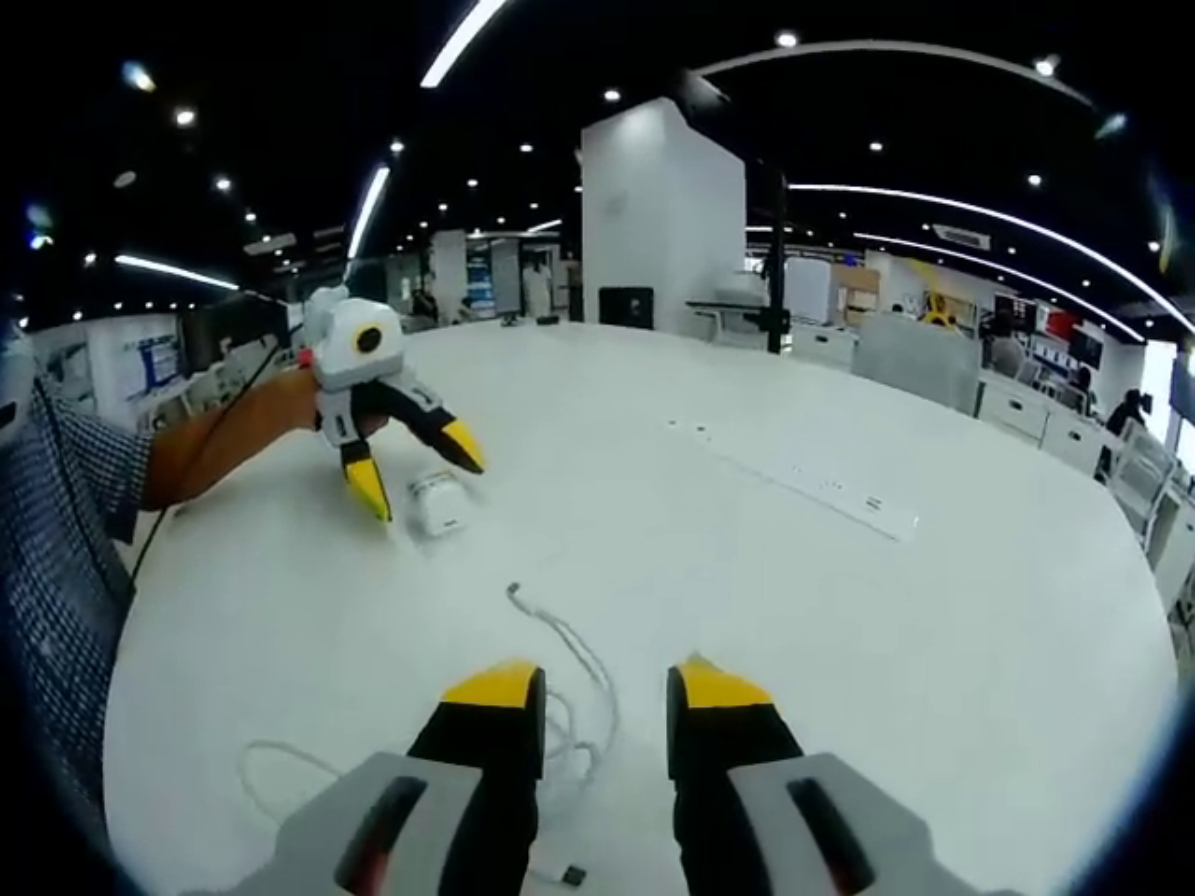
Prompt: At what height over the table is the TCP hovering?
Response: 1.8 in

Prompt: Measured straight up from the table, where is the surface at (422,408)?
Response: 2.6 in

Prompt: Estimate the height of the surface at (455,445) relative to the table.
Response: 1.5 in

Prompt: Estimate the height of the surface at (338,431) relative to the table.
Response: 2.6 in

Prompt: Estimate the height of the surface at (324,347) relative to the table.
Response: 5.2 in

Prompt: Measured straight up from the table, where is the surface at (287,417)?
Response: 3.0 in

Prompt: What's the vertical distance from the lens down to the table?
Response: 6.1 in

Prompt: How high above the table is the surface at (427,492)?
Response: 1.4 in

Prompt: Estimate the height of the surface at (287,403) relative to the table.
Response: 3.5 in

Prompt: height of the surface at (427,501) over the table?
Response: 1.2 in

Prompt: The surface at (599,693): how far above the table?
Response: 0.0 in

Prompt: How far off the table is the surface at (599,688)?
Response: 0.0 in

